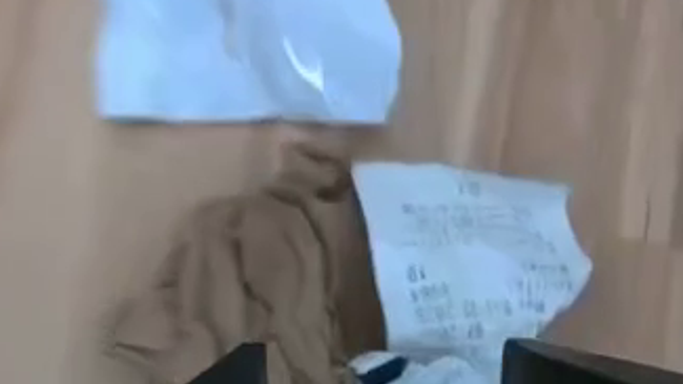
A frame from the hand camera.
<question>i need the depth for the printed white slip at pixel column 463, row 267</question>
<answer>Approximately 0.153 metres.</answer>
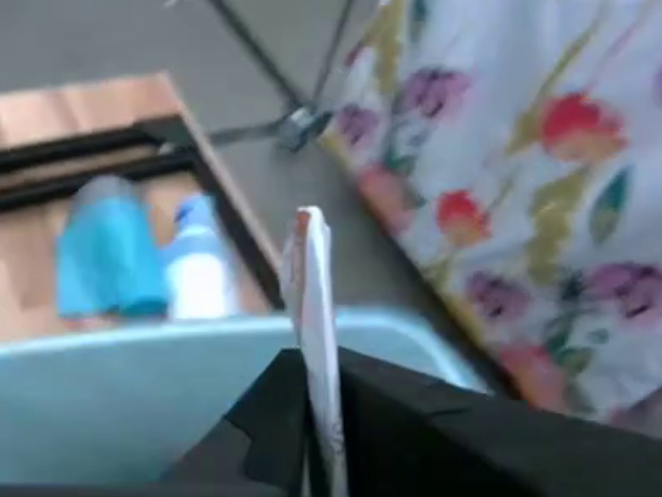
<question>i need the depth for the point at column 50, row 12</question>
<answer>Approximately 2.094 metres.</answer>
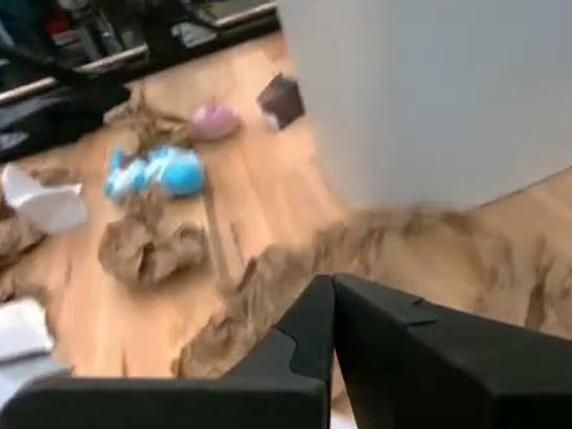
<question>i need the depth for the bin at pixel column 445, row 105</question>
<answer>Approximately 0.223 metres.</answer>
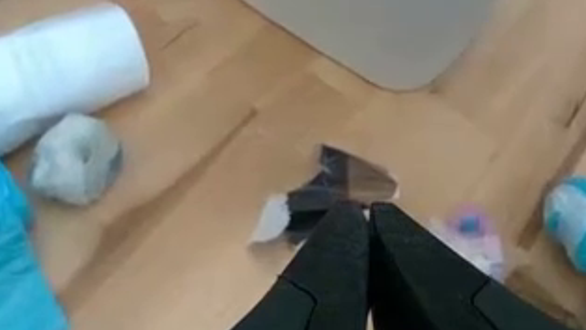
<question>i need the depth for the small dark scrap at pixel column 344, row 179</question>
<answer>Approximately 0.320 metres.</answer>
